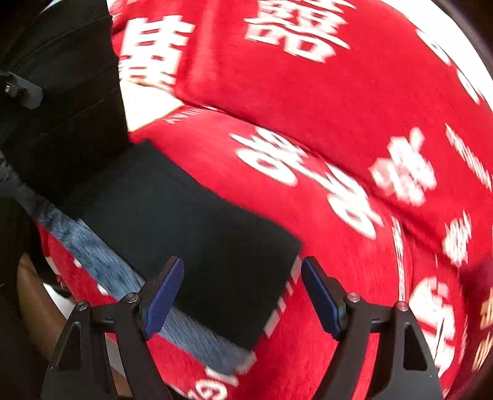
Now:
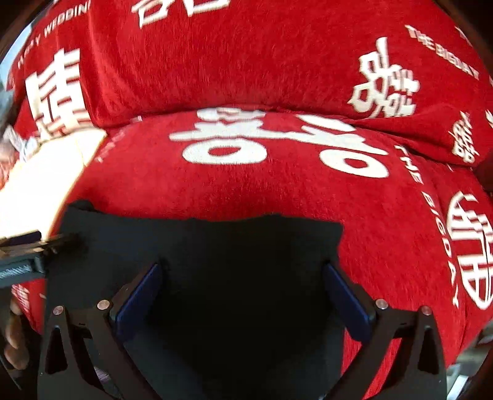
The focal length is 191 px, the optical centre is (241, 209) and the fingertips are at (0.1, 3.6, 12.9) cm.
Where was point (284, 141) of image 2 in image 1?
[308, 178]
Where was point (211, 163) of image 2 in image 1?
[255, 168]
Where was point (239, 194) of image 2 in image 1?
[264, 197]
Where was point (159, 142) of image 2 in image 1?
[223, 134]
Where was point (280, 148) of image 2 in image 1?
[303, 182]
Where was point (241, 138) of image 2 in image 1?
[281, 162]
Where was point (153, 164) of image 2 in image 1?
[214, 147]
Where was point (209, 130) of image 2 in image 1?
[262, 146]
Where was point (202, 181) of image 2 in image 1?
[245, 177]
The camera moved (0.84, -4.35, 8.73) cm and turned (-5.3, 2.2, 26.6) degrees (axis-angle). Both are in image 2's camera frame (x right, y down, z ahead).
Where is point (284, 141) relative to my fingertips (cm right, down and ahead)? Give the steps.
Match in image 1: (308, 178)
Lens distortion: small
Without the rotation = (308, 178) rotated by (5.3, -2.2, -26.6) degrees = (277, 135)
Disparity in x = 277 − 284 = -7 px, too small to triangulate
Estimated depth ≈ 26.9 cm
Right of the camera ≈ 6.4 cm
Down from the camera ≈ -10.3 cm
Offset = (right, down, depth) − fingertips = (6.4, -10.3, 26.9) − (0.1, 3.6, 12.9) = (6.3, -13.9, 14.0) cm
If I closed now, would that point be between the fingertips? no
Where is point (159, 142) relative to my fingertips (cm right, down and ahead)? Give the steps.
Match in image 1: (223, 134)
Lens distortion: too large to triangulate
Estimated depth ≈ 28.8 cm
Right of the camera ≈ -14.0 cm
Down from the camera ≈ -11.5 cm
Offset = (right, down, depth) − fingertips = (-14.0, -11.5, 28.8) − (0.1, 3.6, 12.9) = (-14.1, -15.1, 15.9) cm
If I closed now, would that point be between the fingertips? no
